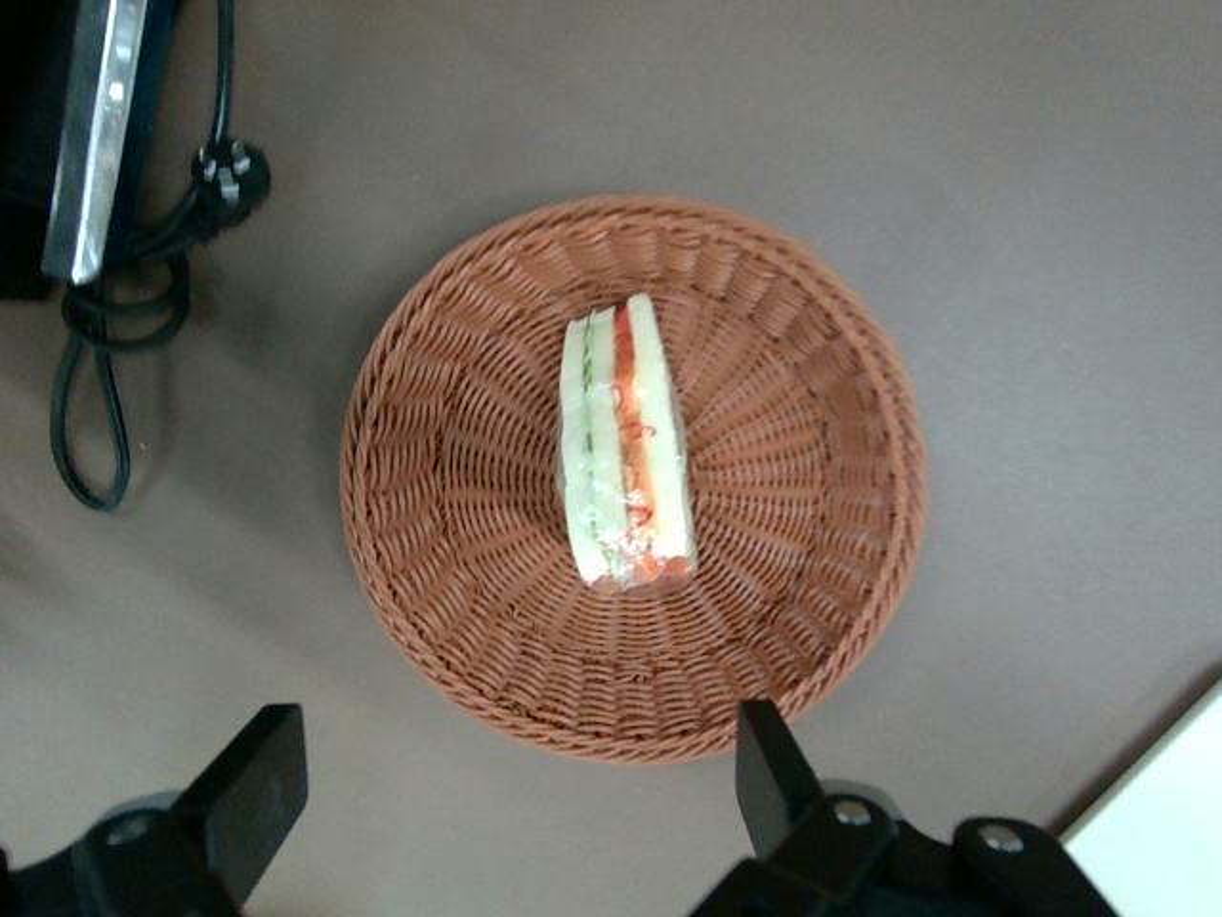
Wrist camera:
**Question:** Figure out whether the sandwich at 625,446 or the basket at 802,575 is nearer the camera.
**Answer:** the sandwich

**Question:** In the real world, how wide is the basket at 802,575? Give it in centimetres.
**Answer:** 29.1 cm

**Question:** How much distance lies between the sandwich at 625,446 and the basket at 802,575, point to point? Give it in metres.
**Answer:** 0.155 m

